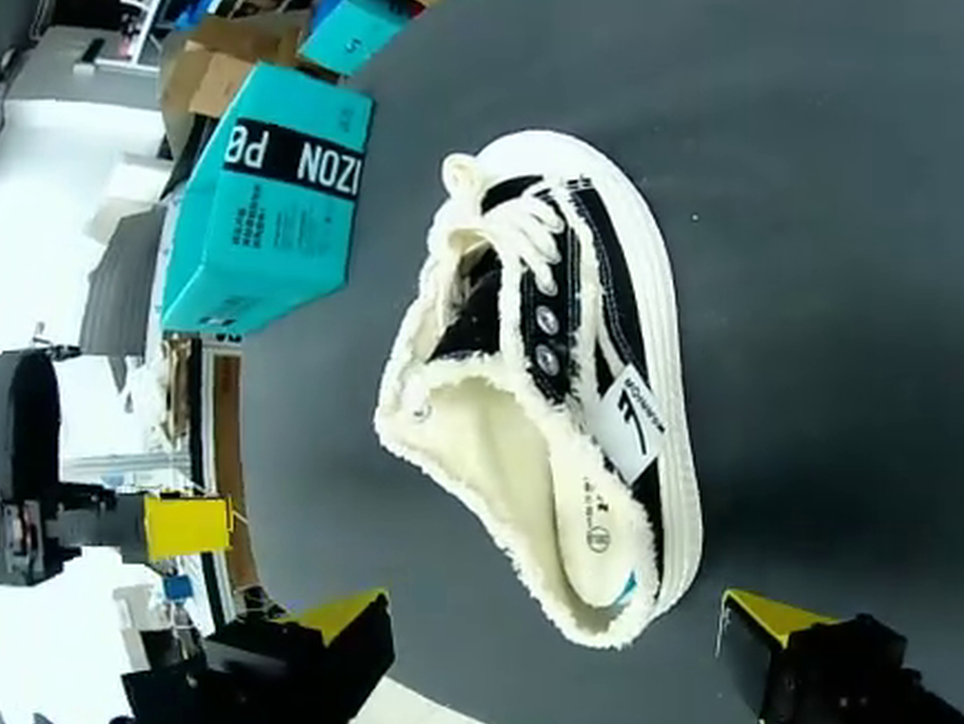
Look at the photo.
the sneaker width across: 136 millimeters
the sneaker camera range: 148 millimeters
